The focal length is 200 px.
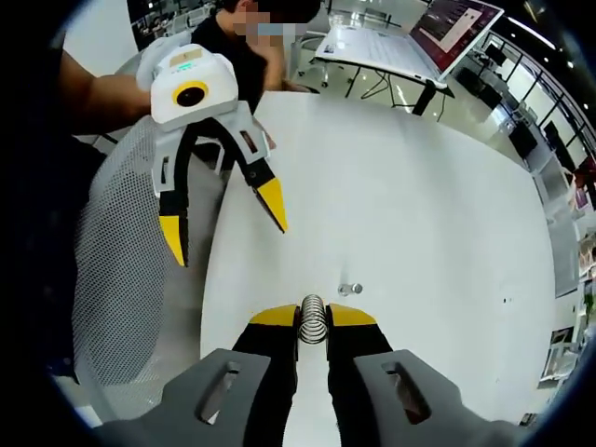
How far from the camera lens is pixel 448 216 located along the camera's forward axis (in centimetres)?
30.6

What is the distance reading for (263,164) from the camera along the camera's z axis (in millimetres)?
171

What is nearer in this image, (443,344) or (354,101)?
(443,344)

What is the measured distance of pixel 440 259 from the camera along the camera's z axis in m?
0.272

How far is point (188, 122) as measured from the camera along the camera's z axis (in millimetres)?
137

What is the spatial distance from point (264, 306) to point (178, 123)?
0.227 meters

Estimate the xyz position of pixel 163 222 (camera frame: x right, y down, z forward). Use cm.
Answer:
(-12.3, 0.2, 13.9)

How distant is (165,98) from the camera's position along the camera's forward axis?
0.096 metres

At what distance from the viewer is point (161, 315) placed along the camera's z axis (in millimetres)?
191

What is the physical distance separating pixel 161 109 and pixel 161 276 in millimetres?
208

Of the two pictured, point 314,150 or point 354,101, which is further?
point 354,101

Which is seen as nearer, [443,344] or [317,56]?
[443,344]

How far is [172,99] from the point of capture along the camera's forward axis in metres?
0.101

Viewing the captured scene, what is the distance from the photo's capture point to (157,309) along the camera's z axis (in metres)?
0.189

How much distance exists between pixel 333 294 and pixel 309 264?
0.168 feet

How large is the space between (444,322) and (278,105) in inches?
20.86

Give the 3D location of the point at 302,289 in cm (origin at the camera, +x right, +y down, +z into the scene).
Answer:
(-0.5, 9.0, 24.5)

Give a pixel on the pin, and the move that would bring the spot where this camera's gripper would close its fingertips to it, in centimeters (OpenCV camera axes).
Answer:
(352, 291), offset (4.4, 1.3, 6.9)
